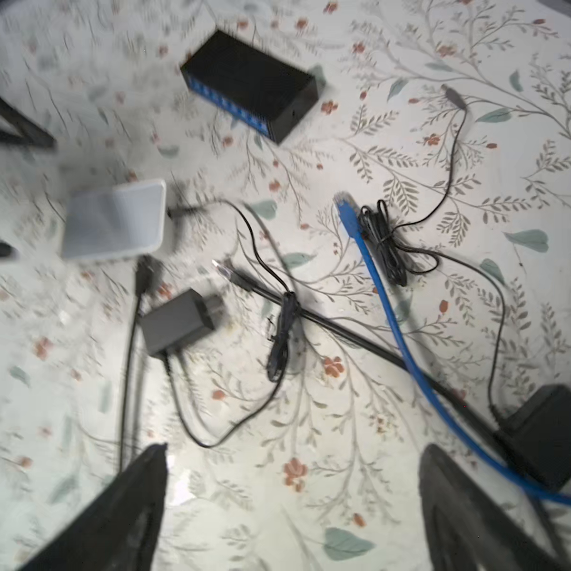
### Is the black box at pixel 251,84 to the gripper's left or to its right?
Left

### Forward gap along the gripper's axis between gripper tips and the black box at pixel 251,84?
309 mm

